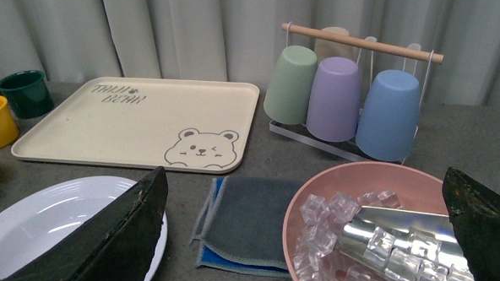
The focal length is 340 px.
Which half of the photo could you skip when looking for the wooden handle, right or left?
left

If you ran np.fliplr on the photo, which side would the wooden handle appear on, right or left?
left

